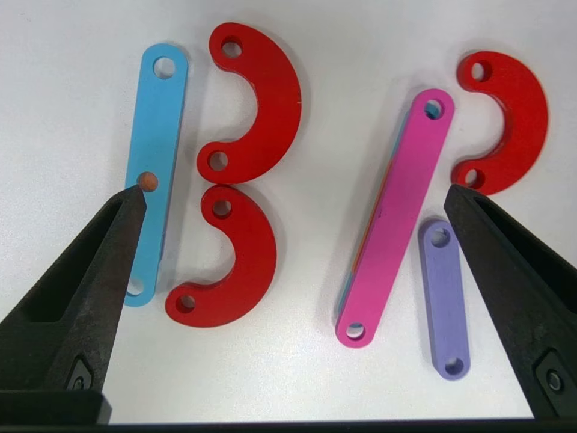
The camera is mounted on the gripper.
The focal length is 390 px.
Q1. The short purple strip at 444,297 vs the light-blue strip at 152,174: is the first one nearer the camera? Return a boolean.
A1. false

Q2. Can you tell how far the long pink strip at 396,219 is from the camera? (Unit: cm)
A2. 18.9 cm.

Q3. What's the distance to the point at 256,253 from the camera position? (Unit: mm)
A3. Looks like 187 mm.

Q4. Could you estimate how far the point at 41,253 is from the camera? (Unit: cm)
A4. Somewhere near 18.4 cm.

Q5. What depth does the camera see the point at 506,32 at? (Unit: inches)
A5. It's about 7.5 in away.

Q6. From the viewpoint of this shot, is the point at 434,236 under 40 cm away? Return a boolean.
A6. true

